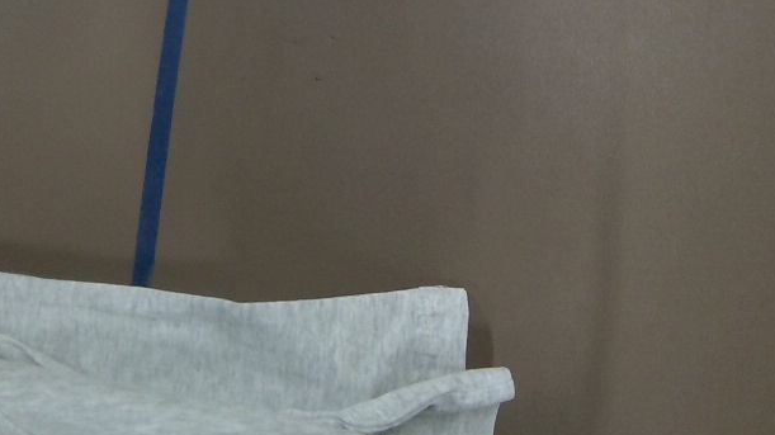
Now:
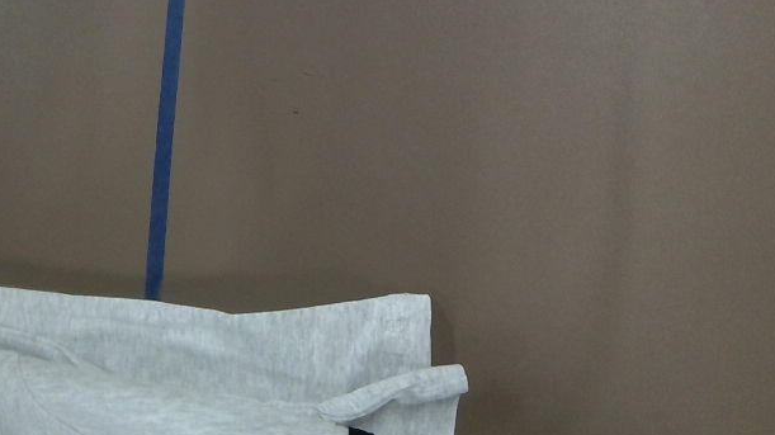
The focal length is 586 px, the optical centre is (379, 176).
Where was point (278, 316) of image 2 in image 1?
[295, 307]
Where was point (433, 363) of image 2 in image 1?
[467, 366]
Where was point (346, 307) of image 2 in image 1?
[372, 299]
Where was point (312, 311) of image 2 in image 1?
[334, 302]
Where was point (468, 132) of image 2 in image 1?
[515, 108]
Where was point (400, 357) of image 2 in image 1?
[433, 358]
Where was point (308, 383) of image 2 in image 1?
[328, 386]
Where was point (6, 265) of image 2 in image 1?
out of view
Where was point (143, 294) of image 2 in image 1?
[131, 279]
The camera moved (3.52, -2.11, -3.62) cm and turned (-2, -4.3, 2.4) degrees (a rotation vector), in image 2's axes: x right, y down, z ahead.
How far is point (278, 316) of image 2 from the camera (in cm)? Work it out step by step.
Same point in image 1: (295, 307)
Lens distortion: small
Corrected for the turn = (295, 307) rotated by (2, 4.3, -2.4) degrees = (345, 287)
Disparity in x = 345 - 278 = 67 px
Pixels from centre = 345 - 379 = -34 px
Depth = (focal length * move right - pixels from centre * move ahead) / disparity = (586 * 3.52 - (-34) * (-3.62)) / 67 = (2062.72 - 123.08) / 67 = 1939.64 / 67 = 28.9 cm
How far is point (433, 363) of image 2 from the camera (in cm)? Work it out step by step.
Same point in image 1: (467, 366)
Lens distortion: small
Corrected for the turn = (467, 366) rotated by (2, 4.3, -2.4) degrees = (519, 341)
Disparity in x = 519 - 433 = 86 px
Pixels from centre = 519 - 379 = 140 px
Depth = (focal length * move right - pixels from centre * move ahead) / disparity = (586 * 3.52 - 140 * (-3.62)) / 86 = (2062.72 - (-506.8)) / 86 = 2569.52 / 86 = 29.9 cm
